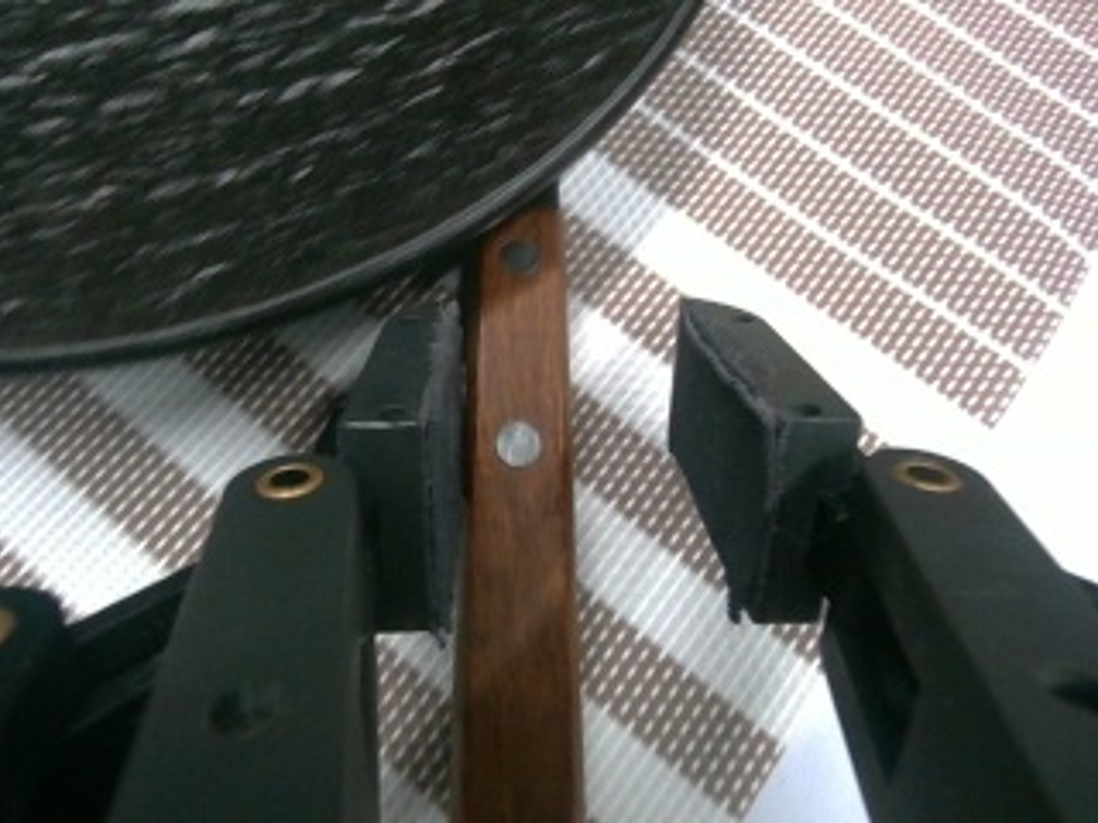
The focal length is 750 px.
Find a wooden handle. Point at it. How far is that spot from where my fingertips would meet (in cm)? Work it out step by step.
Where the fingertips would meet: pixel (562, 380), depth ~ 10.8 cm
Wooden handle: pixel (519, 745), depth ~ 7.7 cm
Ahead = object depth - fingertip depth = 7.7 - 10.8 = -3.1 cm
Right of the fingertips ~ -0.6 cm
Down from the fingertips ~ 3.9 cm
Total distance = sqrt(ahead**2 + right**2 + down**2) = sqrt((-3.1)**2 + (-0.6)**2 + 3.9**2) = 5.0 cm
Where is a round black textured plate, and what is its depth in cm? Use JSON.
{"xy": [108, 180], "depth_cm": 10.1}
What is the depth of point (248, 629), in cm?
5.3
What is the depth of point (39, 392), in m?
0.107
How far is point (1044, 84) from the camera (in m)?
0.131
